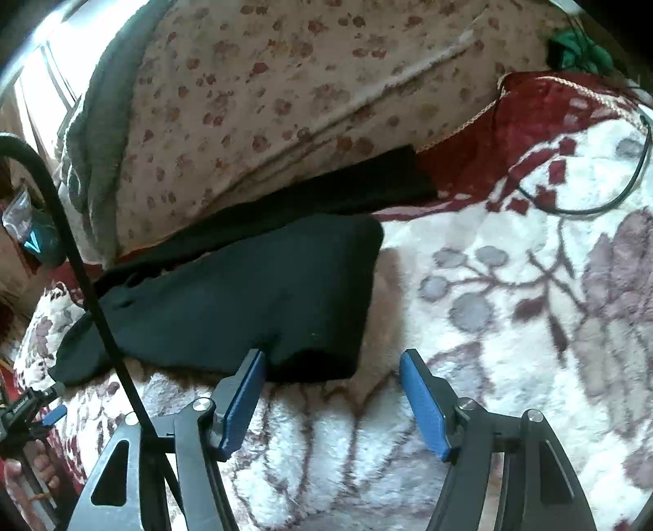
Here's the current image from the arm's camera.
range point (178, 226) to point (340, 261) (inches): 15.2
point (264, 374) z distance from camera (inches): 4.3
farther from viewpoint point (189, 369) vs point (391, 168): point (391, 168)
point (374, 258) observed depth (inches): 6.0
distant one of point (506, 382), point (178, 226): point (178, 226)
